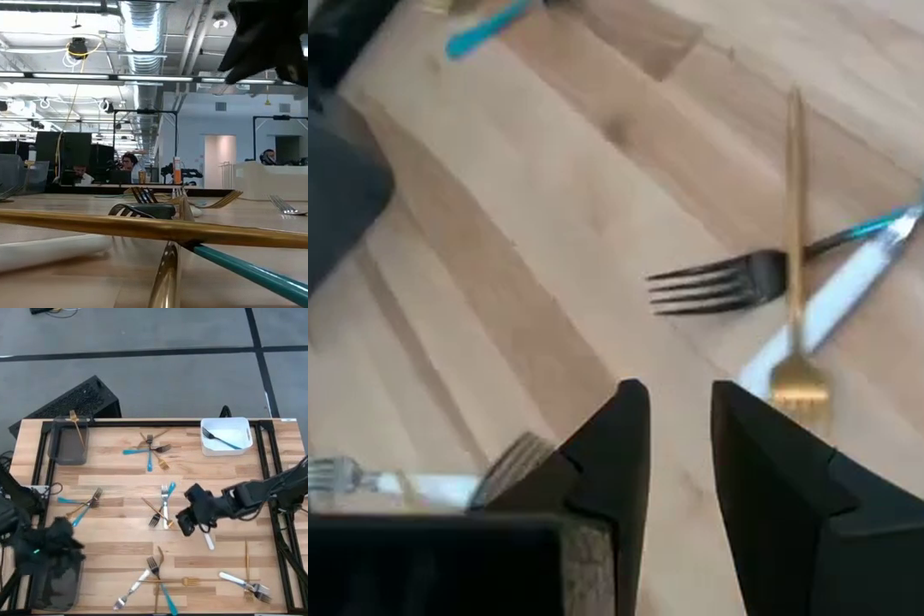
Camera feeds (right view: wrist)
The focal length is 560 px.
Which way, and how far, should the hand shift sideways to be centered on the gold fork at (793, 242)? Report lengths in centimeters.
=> right by 6.4 cm
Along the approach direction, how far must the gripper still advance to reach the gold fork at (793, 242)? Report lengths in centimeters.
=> about 15.7 cm
